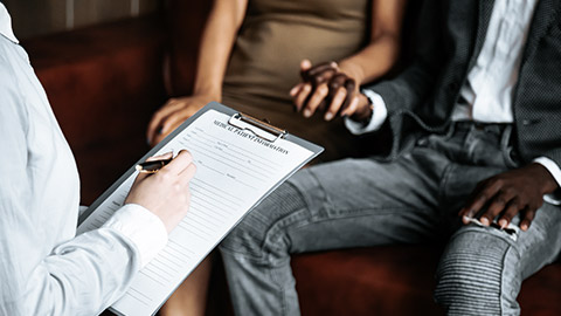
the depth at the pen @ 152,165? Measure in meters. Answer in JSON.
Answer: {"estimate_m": 1.61}
